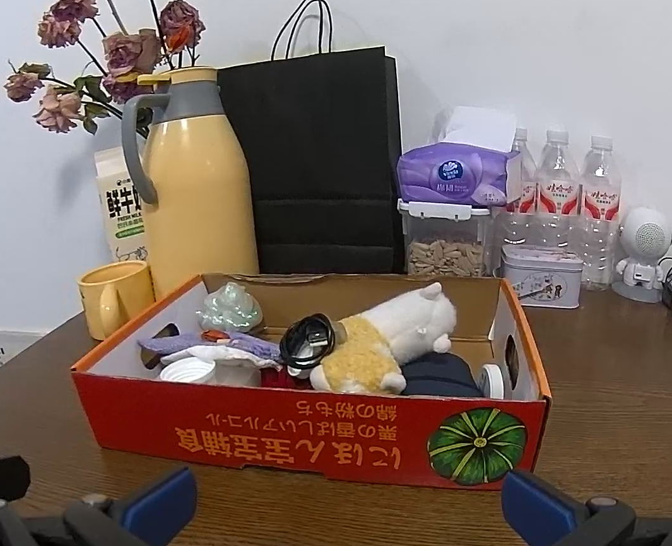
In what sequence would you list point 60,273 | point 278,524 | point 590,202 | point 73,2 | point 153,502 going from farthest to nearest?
1. point 60,273
2. point 590,202
3. point 73,2
4. point 278,524
5. point 153,502

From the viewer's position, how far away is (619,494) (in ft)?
0.789

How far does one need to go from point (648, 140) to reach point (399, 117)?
0.376 m

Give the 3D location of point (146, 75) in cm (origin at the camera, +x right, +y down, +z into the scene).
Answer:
(-21.0, -23.0, 46.7)

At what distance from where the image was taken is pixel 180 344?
0.390m

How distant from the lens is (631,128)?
0.575m

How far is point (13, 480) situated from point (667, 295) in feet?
2.492

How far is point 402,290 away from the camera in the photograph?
18.44 inches

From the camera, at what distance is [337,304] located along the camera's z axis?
0.487 m

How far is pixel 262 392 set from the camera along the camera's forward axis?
26.7 centimetres

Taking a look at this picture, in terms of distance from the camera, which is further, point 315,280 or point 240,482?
point 315,280

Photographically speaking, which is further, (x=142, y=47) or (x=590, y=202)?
(x=590, y=202)

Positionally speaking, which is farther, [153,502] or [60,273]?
[60,273]

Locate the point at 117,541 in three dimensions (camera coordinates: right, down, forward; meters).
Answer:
(-0.038, 0.044, 0.064)

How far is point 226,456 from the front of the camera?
29.3cm

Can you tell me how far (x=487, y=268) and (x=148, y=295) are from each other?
1.422ft

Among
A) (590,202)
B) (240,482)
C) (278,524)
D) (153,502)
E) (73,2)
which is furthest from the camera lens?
(590,202)

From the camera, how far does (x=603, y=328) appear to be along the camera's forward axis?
0.491 m

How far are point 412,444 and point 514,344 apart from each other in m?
0.139

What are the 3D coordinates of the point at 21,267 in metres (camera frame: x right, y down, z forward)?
(-0.766, -0.048, 0.965)

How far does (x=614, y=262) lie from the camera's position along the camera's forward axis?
0.620m

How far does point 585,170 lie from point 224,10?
24.02 inches

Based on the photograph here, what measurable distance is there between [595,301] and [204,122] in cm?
55.0
